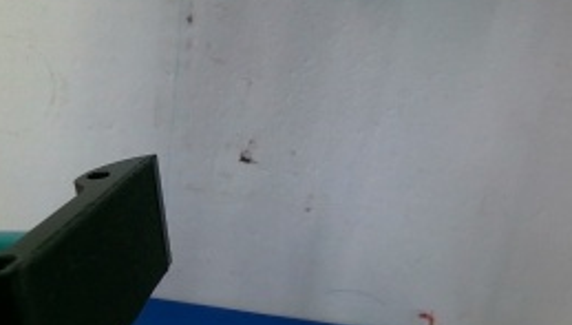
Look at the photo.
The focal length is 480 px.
In this image, the depth of point [433, 217] is roughly 255 mm.
Point [319, 43] sits 246 mm from the camera.
The photo places point [78, 74] at a depth of 260 mm.
From point [319, 49] to point [124, 58] it is 99 mm.
Taking depth into account, point [78, 74] and point [422, 259] are 206 mm apart.
The distance from the camera to point [422, 259] comes out to 259 mm.
The direct distance between point [292, 195] and point [319, 43] works out to 81 mm.
